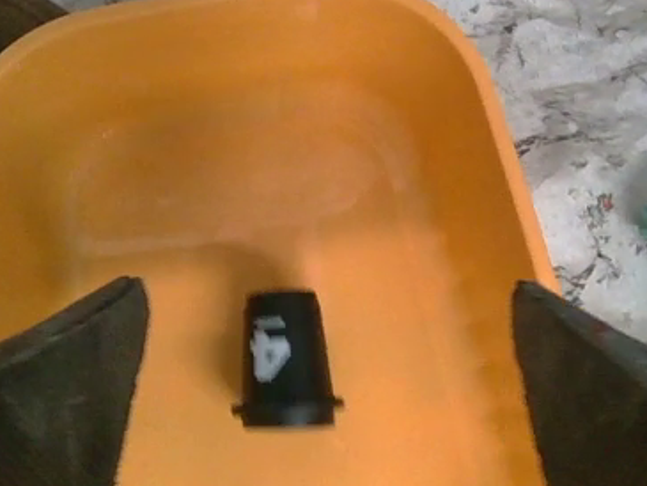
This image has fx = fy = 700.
Is the point at 185,371 at a shallower depth than the point at 41,433?
Answer:
No.
What's the camera depth reading for the point at 77,329? I need it in mm. Roughly is fine.
Answer:
113 millimetres.
How much more depth does the point at 128,73 have than the point at 75,350? I need it in mm. Roughly is fine.
Answer:
124 millimetres.
Need depth of the point at 472,141 from the camera. I need it in mm. Roughly is fine.
Answer:
218 millimetres.
What's the camera depth reading for the point at 233,336? I need it in mm. Roughly is fine.
Answer:
248 millimetres.
How much distance lies between the point at 233,336 and the point at 128,73, point to point? I need it in mm. Roughly is fine.
Answer:
98 millimetres.
